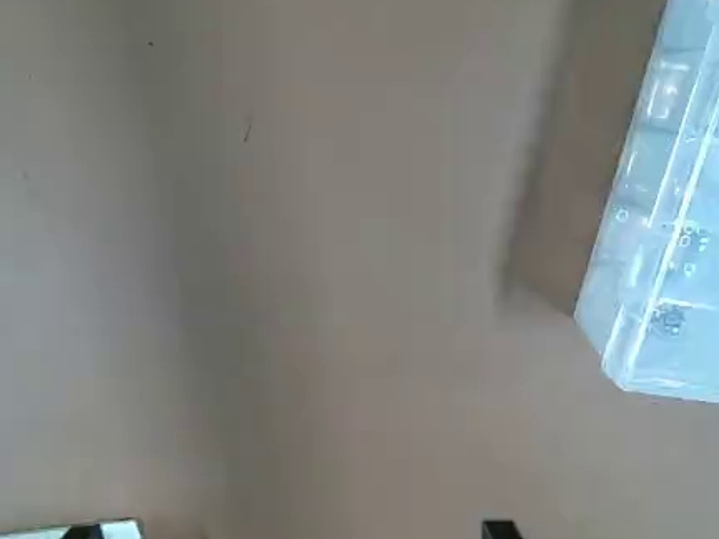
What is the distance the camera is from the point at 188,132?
20.60 inches

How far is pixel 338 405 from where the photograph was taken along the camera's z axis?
23.48 inches

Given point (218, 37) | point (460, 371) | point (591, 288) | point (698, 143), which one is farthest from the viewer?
point (460, 371)

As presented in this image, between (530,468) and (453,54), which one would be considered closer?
(453,54)

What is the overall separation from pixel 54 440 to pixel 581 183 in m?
0.538

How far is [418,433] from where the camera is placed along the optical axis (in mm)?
605

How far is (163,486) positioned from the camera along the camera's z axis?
24.53 inches

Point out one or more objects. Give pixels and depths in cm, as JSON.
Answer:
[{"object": "box", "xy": [709, 165], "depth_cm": 44.5}]

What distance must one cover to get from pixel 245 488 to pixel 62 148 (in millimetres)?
356

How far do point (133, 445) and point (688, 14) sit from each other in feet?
1.917

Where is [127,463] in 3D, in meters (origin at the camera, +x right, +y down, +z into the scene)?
(-0.228, 0.191, 0.615)

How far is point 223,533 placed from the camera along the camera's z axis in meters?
0.639

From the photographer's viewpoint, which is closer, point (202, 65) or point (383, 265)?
point (202, 65)

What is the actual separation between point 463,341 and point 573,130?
0.653 ft

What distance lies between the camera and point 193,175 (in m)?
0.533

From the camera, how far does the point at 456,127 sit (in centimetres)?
52.3

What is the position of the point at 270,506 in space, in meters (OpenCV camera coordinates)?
(-0.089, 0.237, 0.630)

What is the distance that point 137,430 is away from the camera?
60.4 centimetres
